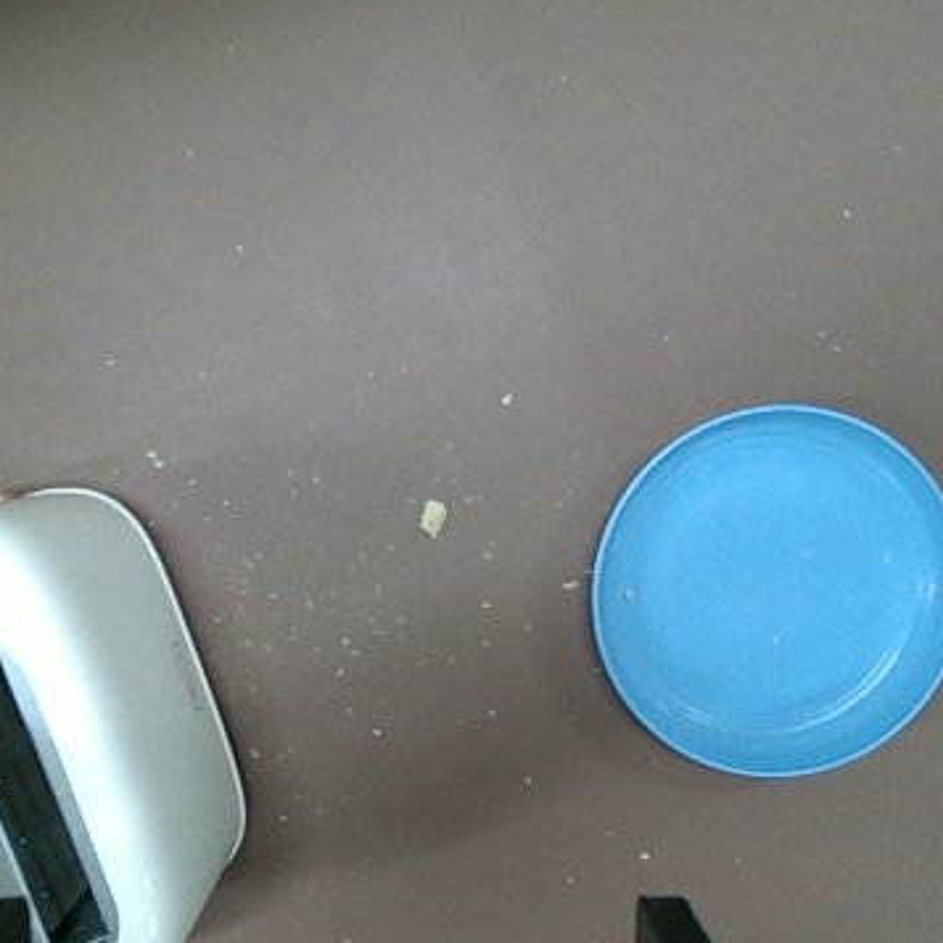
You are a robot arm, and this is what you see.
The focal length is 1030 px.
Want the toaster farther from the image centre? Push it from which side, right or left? right
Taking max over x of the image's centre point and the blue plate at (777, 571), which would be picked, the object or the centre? the object
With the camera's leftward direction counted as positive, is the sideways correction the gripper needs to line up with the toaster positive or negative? positive
